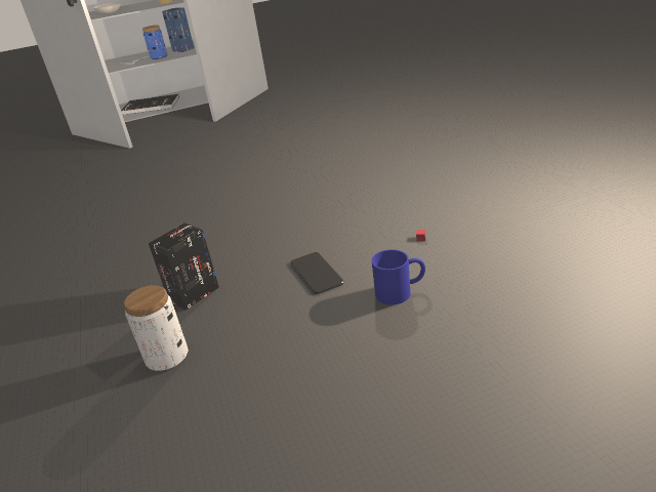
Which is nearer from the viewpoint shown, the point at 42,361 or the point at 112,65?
the point at 42,361

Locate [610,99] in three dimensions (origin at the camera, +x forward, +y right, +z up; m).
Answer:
(1.962, 0.996, 0.515)

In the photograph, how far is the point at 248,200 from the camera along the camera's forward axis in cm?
164.8

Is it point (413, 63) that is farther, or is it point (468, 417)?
point (413, 63)

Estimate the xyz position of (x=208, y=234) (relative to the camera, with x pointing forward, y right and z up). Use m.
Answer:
(1.502, -0.322, 0.032)

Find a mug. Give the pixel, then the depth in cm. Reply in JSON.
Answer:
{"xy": [394, 280], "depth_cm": 111.1}

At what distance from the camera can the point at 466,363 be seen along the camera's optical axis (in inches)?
38.50

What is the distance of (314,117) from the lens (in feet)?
7.26

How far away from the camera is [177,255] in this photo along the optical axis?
3.820 ft

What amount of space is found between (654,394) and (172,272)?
904 mm

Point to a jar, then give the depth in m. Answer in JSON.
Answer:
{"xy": [156, 327], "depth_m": 1.006}

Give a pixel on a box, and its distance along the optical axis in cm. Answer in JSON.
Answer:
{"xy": [185, 264], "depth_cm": 118.5}

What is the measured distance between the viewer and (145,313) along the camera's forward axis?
0.99m

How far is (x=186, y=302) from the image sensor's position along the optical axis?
47.80 inches

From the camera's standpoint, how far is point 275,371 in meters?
1.02

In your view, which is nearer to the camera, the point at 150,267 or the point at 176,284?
the point at 176,284

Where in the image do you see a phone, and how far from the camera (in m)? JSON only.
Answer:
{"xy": [317, 273], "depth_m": 1.262}

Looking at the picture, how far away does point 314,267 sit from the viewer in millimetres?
1285

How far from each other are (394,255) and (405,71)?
1.69 metres

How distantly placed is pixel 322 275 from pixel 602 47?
2033mm

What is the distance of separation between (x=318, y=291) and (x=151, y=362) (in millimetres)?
369
